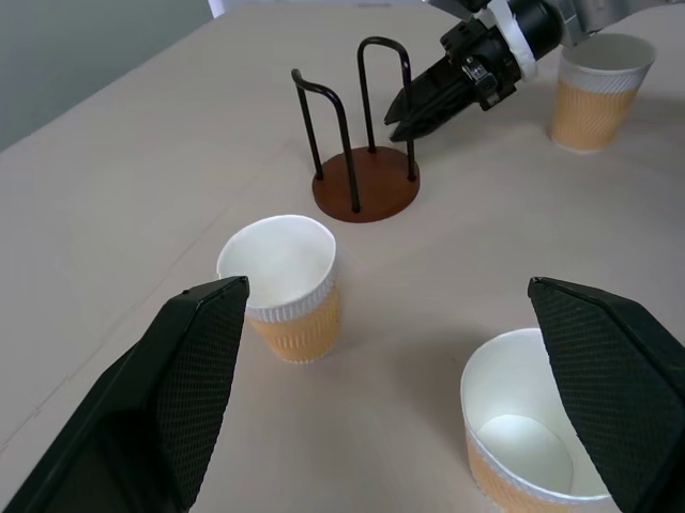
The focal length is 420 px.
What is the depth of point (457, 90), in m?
0.327
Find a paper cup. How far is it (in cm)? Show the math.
Location: (595, 91)
Endpoints: (558, 70), (630, 106)
Size in the image = √((630 − 558)² + (106 − 70)²) = 80 px
Real size ≈ 6.7 cm
Distance from the camera = focal length × real size ÷ size in the image = 420 × 6.7 ÷ 80 = 35.2 cm
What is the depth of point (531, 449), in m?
0.232
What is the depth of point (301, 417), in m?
0.276
